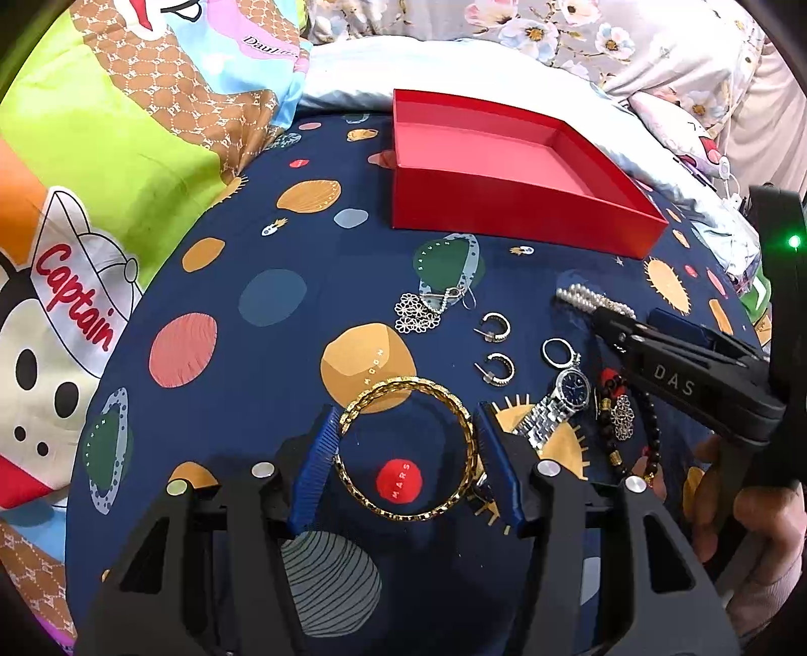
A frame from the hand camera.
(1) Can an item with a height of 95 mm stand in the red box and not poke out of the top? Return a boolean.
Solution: false
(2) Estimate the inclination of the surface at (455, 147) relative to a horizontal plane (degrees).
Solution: roughly 2°
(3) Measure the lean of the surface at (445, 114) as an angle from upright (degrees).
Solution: roughly 11°
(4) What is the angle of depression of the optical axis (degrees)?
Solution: roughly 56°
